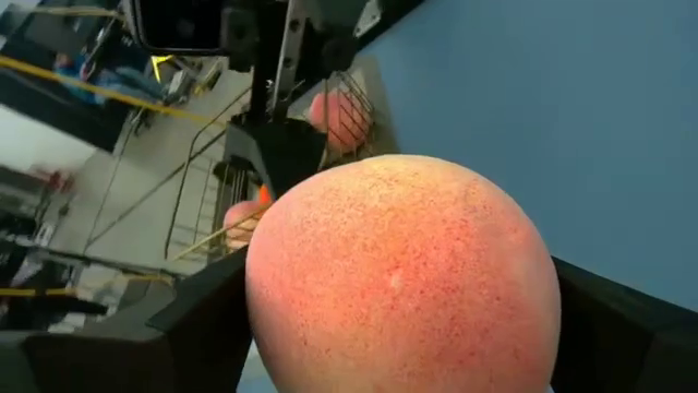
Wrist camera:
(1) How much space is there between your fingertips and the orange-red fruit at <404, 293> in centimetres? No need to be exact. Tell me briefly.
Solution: Something like 5 cm.
